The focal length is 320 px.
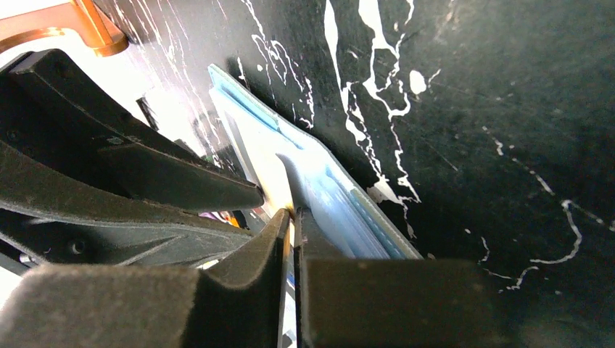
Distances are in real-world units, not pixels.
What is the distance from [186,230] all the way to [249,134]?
0.05m

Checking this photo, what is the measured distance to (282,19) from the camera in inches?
3.62

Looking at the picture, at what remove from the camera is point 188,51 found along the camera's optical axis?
186 millimetres

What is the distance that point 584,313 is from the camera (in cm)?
6.0

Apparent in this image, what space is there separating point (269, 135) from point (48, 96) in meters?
0.10

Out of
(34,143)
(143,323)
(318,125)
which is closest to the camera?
(143,323)

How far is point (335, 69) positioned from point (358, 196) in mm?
40

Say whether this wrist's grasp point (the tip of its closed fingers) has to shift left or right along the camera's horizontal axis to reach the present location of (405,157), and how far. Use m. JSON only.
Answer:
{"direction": "right", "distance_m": 0.033}

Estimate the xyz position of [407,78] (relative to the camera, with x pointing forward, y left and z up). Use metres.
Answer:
(0.066, -0.021, 0.021)

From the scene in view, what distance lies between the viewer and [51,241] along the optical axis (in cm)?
13.4

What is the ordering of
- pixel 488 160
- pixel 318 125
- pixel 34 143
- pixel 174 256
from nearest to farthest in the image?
pixel 488 160, pixel 318 125, pixel 34 143, pixel 174 256

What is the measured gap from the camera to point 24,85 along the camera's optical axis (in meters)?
0.13

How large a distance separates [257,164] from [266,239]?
64 millimetres

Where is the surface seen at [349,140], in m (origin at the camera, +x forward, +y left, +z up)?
(0.096, -0.013, 0.011)

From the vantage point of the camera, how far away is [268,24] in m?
0.10

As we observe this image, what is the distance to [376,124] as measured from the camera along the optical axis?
0.269 feet

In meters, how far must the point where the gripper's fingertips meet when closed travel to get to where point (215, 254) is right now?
0.05

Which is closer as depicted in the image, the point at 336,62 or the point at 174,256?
the point at 336,62

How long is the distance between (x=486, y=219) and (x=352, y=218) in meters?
0.05

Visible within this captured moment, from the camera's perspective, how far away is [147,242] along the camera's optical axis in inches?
5.95

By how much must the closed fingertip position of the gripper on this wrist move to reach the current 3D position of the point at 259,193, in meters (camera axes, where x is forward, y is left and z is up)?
(0.028, 0.019, 0.008)

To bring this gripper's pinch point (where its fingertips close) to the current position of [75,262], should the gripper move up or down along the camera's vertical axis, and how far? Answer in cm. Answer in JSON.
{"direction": "down", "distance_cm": 2.2}

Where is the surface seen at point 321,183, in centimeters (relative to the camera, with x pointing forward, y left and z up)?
(11.6, -0.5, -0.2)

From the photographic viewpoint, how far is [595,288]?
2.21 inches

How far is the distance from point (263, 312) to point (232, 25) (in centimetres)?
10.5

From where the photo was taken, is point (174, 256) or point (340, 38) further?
point (174, 256)
